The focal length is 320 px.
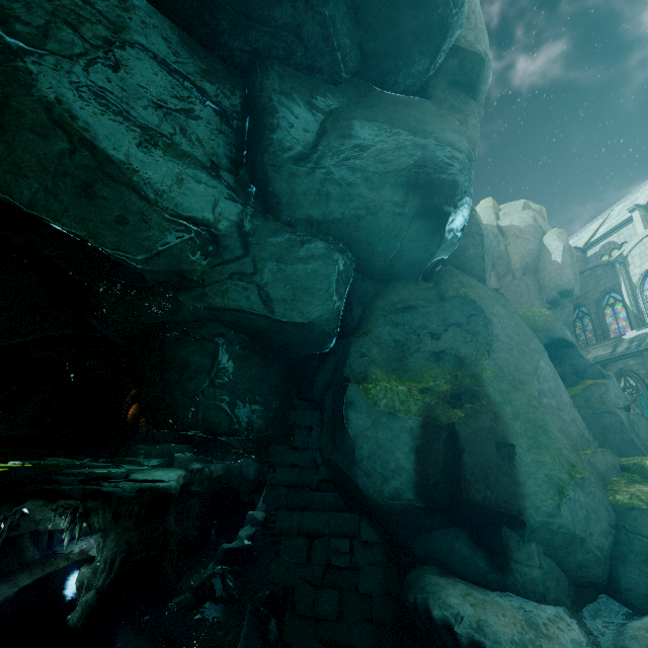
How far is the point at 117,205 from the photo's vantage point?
15.5 ft

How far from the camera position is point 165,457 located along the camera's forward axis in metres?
26.0

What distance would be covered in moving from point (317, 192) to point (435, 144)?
2.36 meters

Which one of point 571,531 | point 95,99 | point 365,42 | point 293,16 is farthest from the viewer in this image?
point 365,42

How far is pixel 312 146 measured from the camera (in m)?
6.15

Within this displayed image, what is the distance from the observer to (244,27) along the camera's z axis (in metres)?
5.41

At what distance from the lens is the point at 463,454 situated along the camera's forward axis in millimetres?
4555

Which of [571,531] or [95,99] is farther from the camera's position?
[95,99]

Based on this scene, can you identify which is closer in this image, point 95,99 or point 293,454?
point 95,99

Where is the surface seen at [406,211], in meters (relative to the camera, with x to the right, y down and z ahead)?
(1.53, -2.09, 5.99)

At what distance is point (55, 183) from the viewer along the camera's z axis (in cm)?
433

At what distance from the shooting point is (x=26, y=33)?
4.05 metres

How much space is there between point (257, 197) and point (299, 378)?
4.24m

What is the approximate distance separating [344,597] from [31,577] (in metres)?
25.9

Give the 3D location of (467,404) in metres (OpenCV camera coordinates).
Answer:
(2.32, 1.30, 5.25)

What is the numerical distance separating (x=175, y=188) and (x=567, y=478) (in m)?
7.14

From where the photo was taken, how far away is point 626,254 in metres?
23.7

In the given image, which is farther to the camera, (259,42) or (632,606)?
(259,42)

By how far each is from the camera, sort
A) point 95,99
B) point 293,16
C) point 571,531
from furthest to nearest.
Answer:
point 293,16, point 95,99, point 571,531

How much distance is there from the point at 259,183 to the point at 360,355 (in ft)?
12.5

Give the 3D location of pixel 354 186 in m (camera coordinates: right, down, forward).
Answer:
(0.56, -2.50, 5.89)

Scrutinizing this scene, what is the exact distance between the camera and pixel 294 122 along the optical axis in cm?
604

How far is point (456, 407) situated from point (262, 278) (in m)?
4.02
